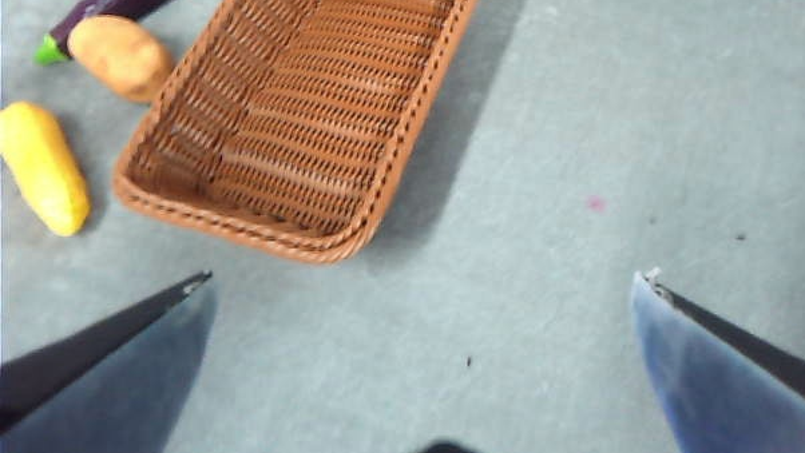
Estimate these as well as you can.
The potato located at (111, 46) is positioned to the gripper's left.
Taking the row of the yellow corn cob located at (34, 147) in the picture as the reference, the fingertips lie below it.
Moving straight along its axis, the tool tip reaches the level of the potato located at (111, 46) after 14.2 inches.
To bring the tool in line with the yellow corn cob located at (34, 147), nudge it left.
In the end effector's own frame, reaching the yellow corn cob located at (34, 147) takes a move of 12.0 inches to the left, 3.0 inches down and 12.6 inches forward.
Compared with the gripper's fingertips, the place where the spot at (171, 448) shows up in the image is lower.
